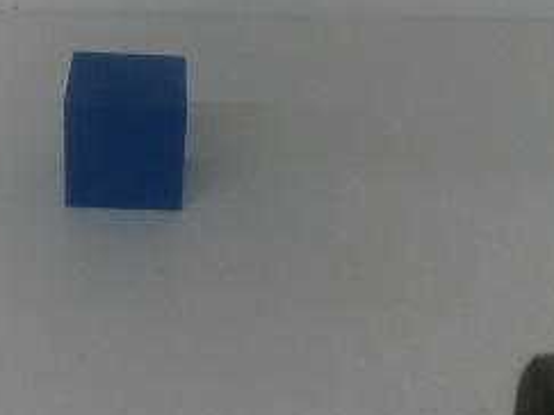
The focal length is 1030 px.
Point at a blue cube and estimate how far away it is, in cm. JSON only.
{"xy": [126, 128], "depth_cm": 41.6}
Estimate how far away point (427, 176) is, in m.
0.479
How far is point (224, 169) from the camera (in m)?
0.477
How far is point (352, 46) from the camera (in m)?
0.606
